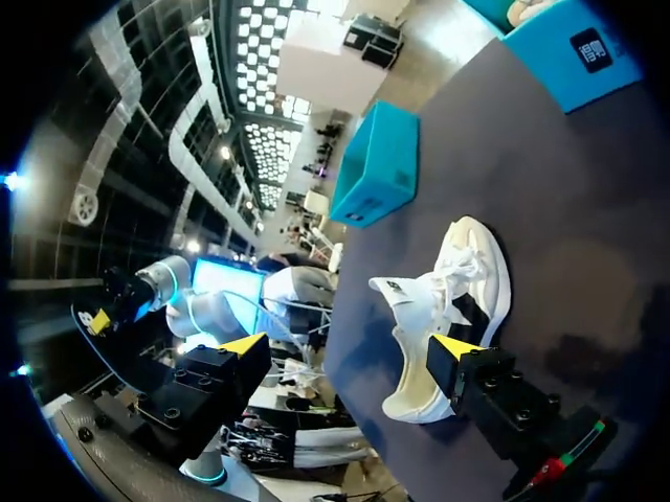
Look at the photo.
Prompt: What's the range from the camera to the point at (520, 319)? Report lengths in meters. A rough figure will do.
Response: 0.2 metres

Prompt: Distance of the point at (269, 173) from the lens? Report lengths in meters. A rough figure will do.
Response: 6.8 metres

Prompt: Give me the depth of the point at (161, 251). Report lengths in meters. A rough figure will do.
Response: 4.3 metres

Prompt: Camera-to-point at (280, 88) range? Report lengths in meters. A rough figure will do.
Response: 4.1 metres

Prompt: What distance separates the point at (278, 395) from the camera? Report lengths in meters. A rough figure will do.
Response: 3.1 metres

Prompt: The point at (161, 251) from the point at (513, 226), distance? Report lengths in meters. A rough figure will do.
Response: 6.6 metres

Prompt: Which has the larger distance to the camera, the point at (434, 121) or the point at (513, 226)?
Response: the point at (434, 121)

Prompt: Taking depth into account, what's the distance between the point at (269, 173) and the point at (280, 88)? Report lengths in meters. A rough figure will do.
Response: 3.2 metres

